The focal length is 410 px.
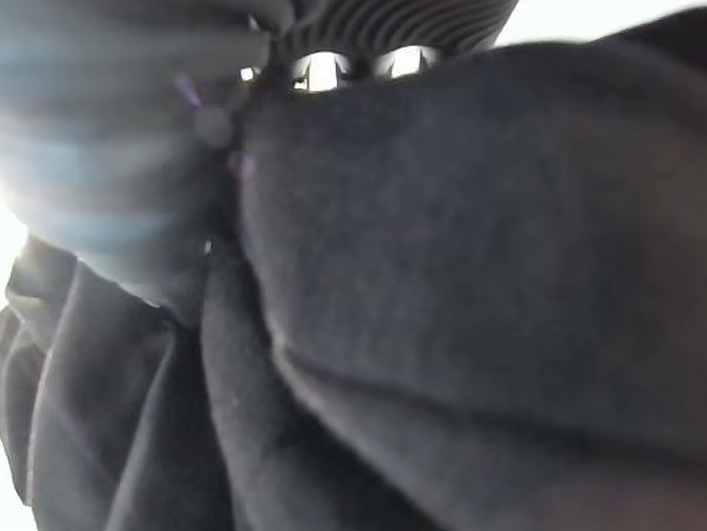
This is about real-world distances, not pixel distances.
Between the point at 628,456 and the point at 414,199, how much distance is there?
0.092 ft

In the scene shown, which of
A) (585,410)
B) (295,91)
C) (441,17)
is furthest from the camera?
(441,17)

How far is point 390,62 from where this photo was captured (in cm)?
9.6

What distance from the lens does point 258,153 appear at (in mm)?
54

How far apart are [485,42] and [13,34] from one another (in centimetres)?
8.8

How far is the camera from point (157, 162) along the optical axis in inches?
2.20

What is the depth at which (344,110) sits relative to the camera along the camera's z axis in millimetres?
47

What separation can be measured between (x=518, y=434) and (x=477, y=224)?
0.019 m

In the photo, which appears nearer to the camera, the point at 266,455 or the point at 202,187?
the point at 266,455

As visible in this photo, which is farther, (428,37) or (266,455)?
(428,37)

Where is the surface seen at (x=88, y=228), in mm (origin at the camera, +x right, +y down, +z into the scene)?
(-38, -5, 57)

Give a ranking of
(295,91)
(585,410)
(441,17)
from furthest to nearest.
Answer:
1. (441,17)
2. (295,91)
3. (585,410)

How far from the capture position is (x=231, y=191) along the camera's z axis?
0.069 meters

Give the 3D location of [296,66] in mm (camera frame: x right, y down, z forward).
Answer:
(-12, -40, 84)

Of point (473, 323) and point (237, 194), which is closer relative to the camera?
point (473, 323)

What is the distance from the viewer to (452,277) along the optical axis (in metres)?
0.040

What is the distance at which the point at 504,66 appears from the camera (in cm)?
4.2

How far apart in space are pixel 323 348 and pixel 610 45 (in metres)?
0.040

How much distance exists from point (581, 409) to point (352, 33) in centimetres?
8.9

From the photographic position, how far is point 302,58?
8.8cm

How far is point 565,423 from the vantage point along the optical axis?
3.7 centimetres

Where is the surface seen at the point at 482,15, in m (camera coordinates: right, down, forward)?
(0.027, -0.052, 0.092)
